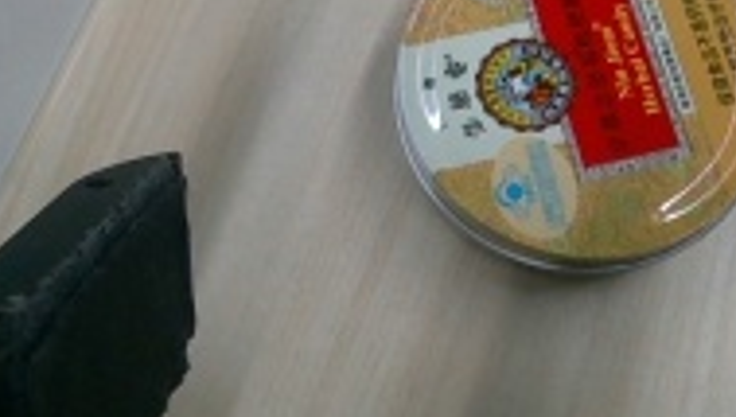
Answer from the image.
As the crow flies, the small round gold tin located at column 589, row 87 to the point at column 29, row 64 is 11.3cm.
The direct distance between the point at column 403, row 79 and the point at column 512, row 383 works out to 6.2cm.
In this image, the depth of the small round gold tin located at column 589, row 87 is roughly 15.0cm.
